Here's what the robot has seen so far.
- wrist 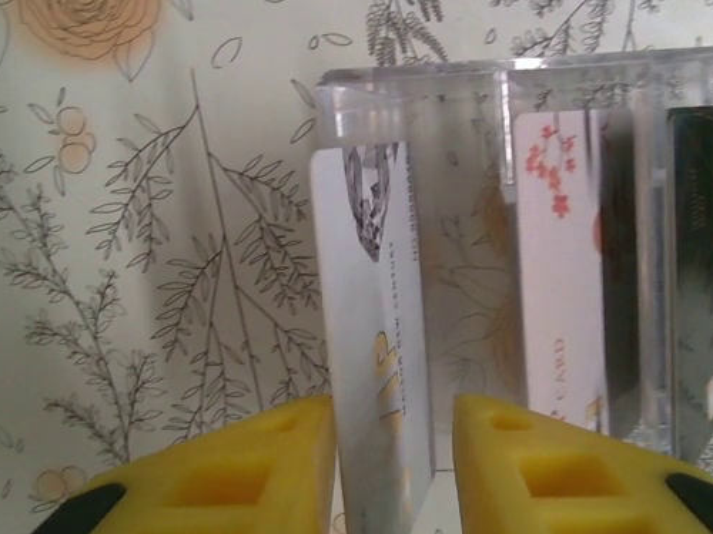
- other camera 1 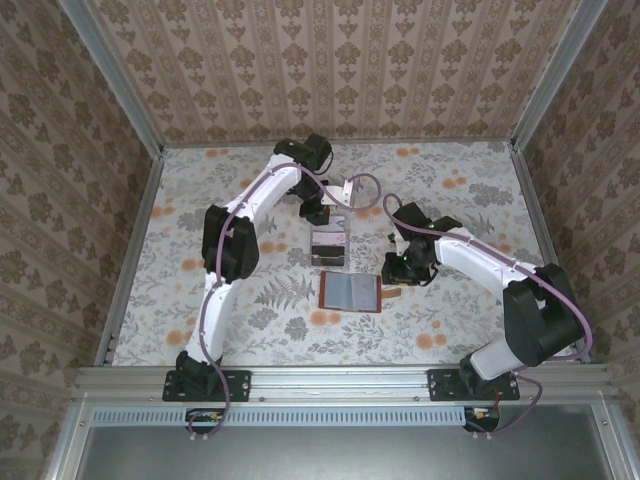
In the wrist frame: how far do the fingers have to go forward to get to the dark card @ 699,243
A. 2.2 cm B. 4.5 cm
B. 4.5 cm
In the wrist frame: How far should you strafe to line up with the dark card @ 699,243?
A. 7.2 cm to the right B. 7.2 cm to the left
A. 7.2 cm to the right
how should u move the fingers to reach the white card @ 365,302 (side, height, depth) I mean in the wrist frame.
0.5 cm to the left; 2.0 cm up; 0.6 cm forward
